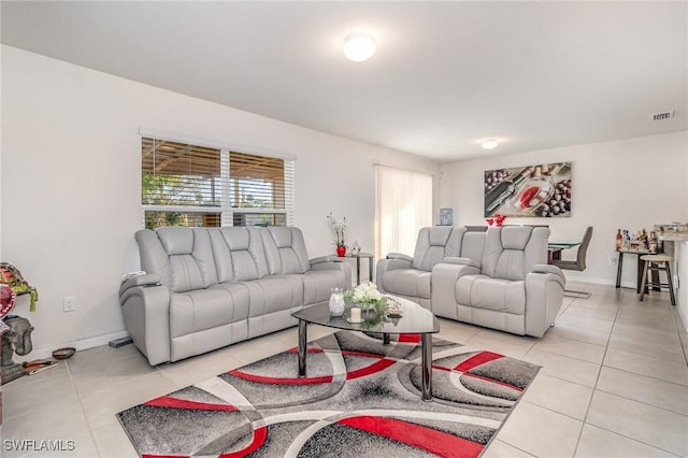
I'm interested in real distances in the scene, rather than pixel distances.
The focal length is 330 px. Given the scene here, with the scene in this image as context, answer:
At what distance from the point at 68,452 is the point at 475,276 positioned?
3392 millimetres

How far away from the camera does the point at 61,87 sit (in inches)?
109

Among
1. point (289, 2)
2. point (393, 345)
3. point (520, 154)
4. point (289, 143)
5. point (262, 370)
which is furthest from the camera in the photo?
point (520, 154)

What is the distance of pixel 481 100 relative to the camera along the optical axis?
362cm

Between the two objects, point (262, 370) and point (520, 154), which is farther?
point (520, 154)

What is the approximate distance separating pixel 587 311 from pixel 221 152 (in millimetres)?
4714

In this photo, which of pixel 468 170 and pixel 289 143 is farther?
pixel 468 170

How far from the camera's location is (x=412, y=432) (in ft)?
5.63

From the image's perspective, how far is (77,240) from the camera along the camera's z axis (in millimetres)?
2844

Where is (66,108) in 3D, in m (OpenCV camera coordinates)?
(-2.35, -1.02, 2.79)

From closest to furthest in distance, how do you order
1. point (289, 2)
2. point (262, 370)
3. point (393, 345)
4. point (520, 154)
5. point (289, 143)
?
point (289, 2), point (262, 370), point (393, 345), point (289, 143), point (520, 154)

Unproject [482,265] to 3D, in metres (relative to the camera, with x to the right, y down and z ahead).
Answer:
(1.63, 0.43, 3.89)

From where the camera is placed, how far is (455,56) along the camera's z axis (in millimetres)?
2666

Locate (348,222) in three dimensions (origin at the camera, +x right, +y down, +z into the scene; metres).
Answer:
(0.08, -0.11, 5.30)

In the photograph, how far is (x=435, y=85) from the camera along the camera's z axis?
10.6ft

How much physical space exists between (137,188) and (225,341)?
5.58ft

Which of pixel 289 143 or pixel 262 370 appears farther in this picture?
pixel 289 143

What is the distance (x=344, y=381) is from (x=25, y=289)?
234cm

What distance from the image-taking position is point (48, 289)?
2.70 meters

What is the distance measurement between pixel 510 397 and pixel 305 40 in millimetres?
2796

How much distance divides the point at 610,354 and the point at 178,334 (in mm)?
3449

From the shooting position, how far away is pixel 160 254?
118 inches

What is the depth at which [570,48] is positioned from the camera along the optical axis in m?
2.54
